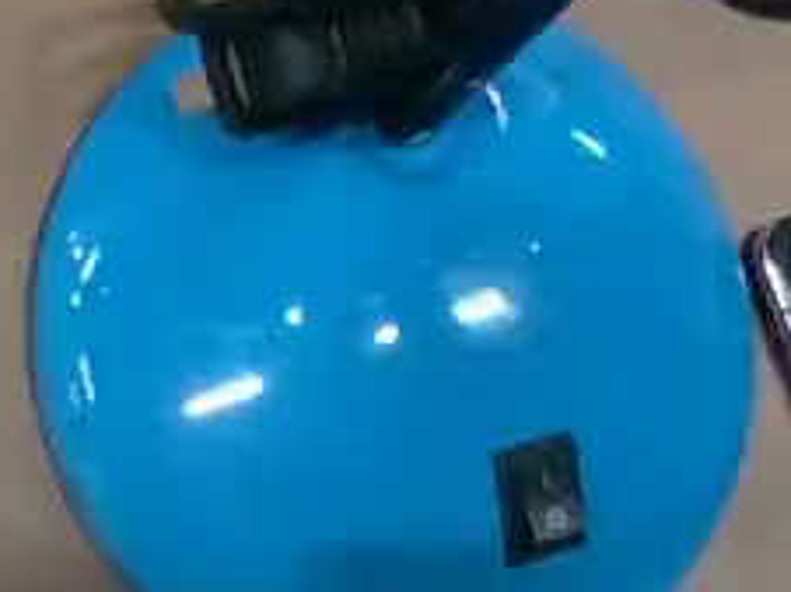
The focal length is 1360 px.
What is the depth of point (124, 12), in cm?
25.6
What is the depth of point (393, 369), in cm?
25.2
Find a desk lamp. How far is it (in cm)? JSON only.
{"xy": [390, 320], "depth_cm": 25.3}
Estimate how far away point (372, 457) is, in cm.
24.5
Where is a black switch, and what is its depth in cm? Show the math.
Position in the image: (537, 478)
Opposite edges: (535, 441), (548, 556)
Size in pixels = √((548 − 535)² + (556 − 441)²) = 116 px
Actual size ≈ 1.9 cm
Distance from the camera = focal length × actual size / size in pixels = 1360 × 1.9 / 116 = 22.3 cm
